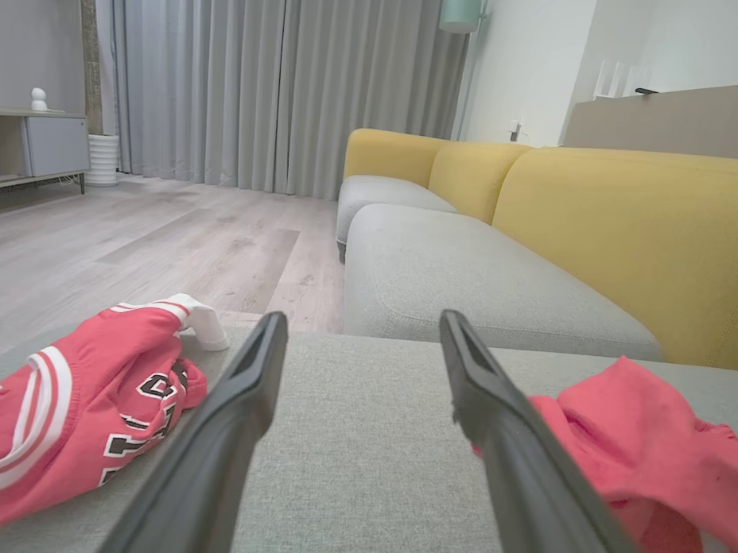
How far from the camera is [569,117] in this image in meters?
1.789

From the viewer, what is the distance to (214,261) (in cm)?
170.0

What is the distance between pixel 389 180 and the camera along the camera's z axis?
247.5 cm

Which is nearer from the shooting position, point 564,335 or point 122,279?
point 564,335

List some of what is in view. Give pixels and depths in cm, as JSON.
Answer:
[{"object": "garment", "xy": [663, 458], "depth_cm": 16.5}]

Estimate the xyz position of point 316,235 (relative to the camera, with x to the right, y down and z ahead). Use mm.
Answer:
(-313, -246, 2351)

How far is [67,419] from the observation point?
0.221m

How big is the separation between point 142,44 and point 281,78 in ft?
3.799

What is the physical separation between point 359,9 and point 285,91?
2.932 feet

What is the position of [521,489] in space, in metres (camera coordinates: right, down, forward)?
(0.025, 0.035, 0.063)

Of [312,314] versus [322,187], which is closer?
[312,314]

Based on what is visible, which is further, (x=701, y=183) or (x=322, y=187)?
(x=322, y=187)

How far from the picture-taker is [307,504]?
0.236m

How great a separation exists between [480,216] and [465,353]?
1.782 m

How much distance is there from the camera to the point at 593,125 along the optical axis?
1605mm

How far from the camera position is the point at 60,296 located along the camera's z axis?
1.199 meters

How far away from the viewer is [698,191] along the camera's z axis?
29.82 inches

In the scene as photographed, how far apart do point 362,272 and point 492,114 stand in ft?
7.325
